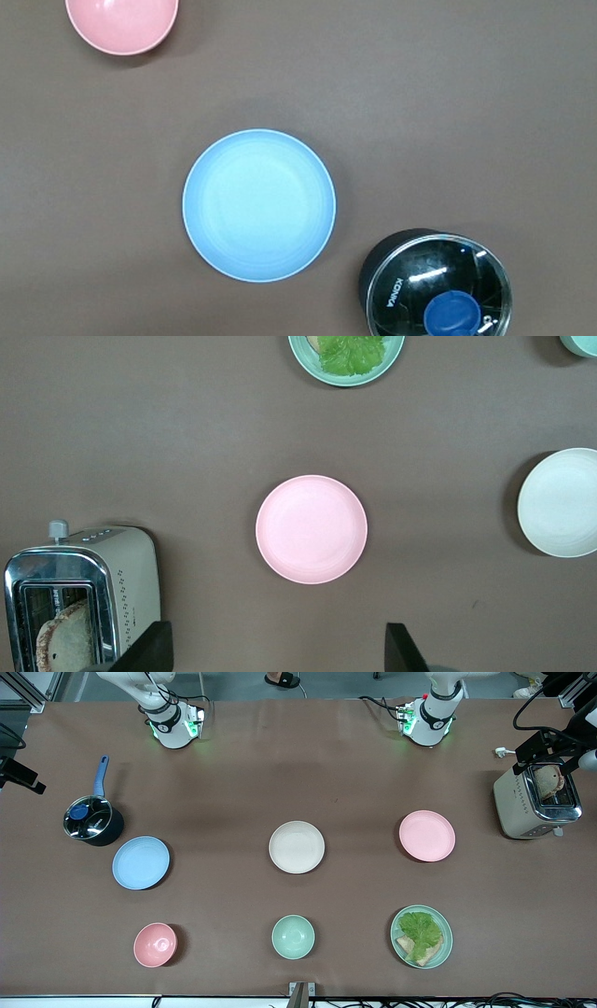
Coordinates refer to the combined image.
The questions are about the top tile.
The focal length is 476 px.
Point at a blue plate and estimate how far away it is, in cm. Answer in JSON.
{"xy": [258, 205], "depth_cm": 63.8}
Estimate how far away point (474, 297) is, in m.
0.55
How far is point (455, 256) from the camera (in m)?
0.55
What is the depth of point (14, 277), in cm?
66.6
